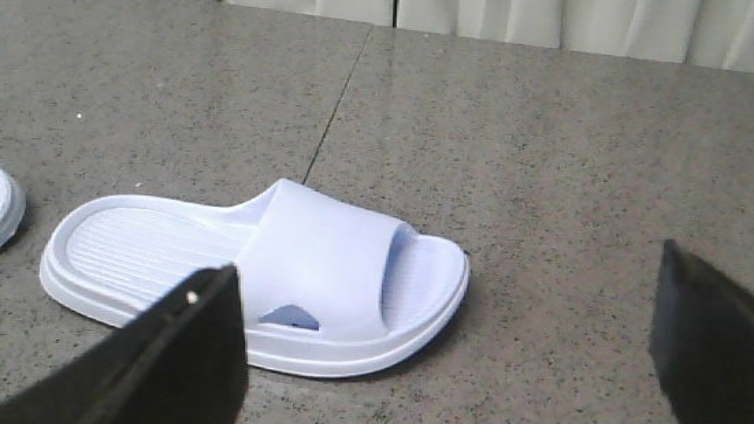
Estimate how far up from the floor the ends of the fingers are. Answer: 21.8 centimeters
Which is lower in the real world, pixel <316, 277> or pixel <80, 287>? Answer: Pixel <80, 287>
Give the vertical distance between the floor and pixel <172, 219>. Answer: 2.7 centimeters
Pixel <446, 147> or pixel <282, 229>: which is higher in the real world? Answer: Pixel <282, 229>
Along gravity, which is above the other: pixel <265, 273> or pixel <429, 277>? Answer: Pixel <265, 273>
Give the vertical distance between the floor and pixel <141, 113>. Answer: 0.0 centimeters
